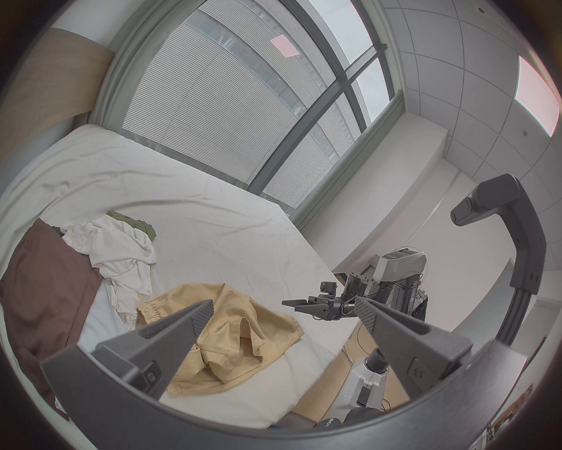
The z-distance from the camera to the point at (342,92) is 49 in.
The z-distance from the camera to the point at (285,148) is 57 in.
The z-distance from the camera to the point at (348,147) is 74 in.
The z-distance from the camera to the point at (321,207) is 86 in.
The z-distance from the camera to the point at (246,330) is 13 in.
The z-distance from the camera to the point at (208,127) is 40 in.
